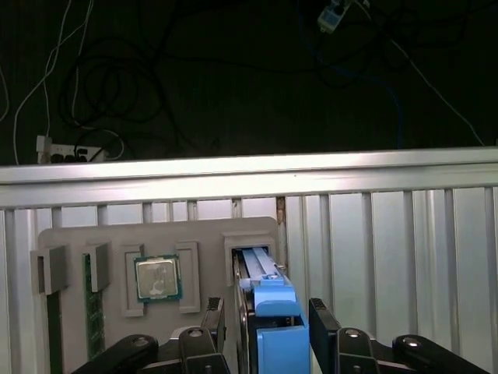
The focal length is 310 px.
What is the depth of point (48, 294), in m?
0.238
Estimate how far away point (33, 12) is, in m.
1.087
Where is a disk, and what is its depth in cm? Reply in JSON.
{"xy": [272, 301], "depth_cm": 12.5}
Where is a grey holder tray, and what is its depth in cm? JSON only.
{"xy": [109, 241], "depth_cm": 26.1}
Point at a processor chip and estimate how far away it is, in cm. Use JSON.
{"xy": [157, 278], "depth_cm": 25.3}
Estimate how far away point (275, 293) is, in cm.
12.9
